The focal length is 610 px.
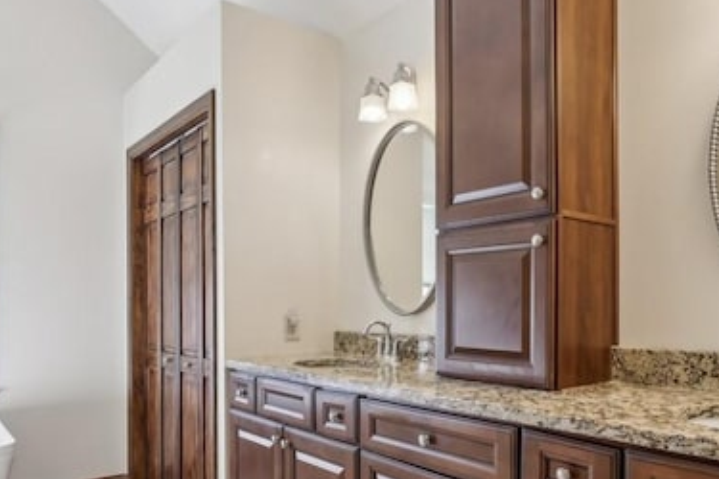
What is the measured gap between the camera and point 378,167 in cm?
290

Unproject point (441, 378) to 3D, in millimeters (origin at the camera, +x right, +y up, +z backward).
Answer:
(279, -467, -1978)

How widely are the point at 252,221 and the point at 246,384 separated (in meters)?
0.76

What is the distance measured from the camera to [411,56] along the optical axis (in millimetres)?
2783

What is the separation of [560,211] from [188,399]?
2306mm

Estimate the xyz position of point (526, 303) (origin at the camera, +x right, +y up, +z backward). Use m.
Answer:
(0.49, -0.19, -1.71)

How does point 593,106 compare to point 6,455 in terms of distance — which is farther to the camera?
point 6,455

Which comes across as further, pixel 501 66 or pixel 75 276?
pixel 75 276

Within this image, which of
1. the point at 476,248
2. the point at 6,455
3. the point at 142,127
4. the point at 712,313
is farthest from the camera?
the point at 142,127

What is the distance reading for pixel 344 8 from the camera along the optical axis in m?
3.06

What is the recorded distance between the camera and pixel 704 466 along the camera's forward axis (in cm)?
100

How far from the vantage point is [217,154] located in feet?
9.46

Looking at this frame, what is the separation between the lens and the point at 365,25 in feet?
10.0

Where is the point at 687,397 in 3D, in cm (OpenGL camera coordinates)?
(86, -41, -146)

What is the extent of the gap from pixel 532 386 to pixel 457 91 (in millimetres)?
988

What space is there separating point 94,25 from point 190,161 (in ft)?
4.71

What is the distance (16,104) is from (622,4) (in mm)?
3394

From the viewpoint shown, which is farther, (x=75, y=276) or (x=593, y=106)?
(x=75, y=276)

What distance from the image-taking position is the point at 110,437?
3910 millimetres

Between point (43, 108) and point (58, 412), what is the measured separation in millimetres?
1798

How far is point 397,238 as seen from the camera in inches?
109

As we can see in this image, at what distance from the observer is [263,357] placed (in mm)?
2783

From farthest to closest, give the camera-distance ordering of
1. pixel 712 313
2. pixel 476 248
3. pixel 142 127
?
pixel 142 127
pixel 476 248
pixel 712 313
